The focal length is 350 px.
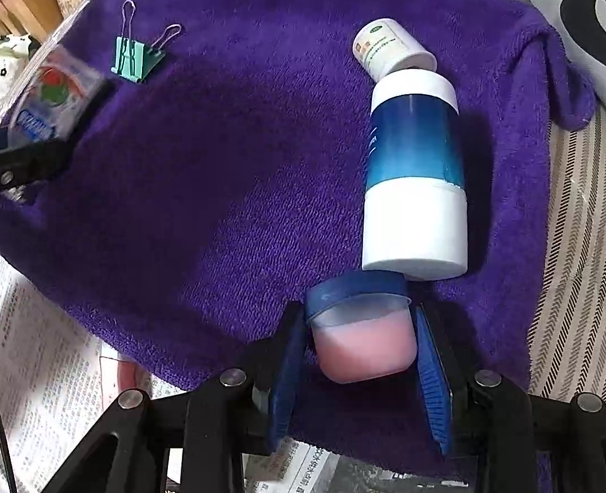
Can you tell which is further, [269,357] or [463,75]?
[463,75]

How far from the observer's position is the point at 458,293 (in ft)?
0.390

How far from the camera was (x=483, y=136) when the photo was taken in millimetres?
135

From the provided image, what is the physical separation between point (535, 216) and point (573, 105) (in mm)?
96

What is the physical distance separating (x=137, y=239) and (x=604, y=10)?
0.256m

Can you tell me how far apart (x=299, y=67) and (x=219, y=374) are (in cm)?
15.4

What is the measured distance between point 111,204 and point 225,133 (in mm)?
74

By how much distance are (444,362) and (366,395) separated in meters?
0.045

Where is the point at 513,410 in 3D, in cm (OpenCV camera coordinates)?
(4.3, 3.6, 5.8)

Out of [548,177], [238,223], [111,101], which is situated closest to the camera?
[548,177]

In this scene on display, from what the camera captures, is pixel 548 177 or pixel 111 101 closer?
pixel 548 177

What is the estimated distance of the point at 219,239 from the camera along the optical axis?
148mm

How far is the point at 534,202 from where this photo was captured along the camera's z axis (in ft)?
0.315

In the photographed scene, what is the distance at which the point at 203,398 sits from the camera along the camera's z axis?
2.81 inches

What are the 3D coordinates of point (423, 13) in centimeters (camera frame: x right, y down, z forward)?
(5.8, -12.0, 14.1)

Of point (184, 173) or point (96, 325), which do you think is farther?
point (184, 173)

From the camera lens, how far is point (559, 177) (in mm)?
130

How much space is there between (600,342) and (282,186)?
15.9 cm

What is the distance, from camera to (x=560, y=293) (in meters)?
0.117

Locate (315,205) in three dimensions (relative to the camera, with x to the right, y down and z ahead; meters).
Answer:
(0.005, -0.017, 0.143)

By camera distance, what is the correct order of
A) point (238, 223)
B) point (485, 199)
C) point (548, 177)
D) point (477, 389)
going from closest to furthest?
point (477, 389) < point (548, 177) < point (485, 199) < point (238, 223)

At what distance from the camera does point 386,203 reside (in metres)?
0.106

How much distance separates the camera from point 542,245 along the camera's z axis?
0.091 meters
